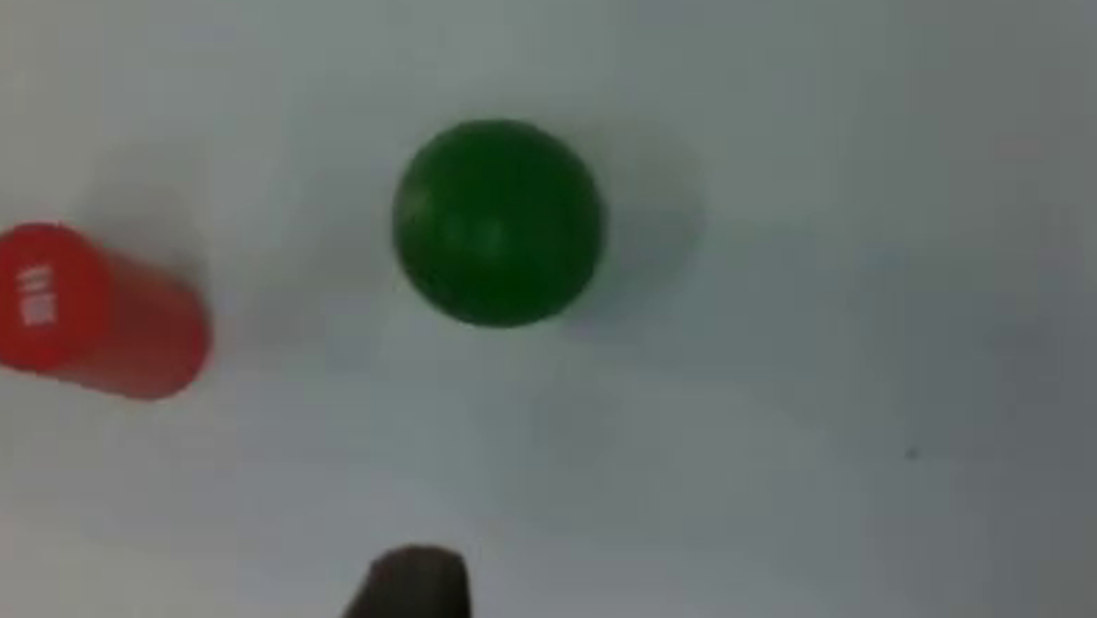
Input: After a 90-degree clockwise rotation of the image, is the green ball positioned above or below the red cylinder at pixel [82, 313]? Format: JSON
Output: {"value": "below"}
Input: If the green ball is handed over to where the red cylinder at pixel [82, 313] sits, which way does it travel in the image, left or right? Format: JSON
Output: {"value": "left"}
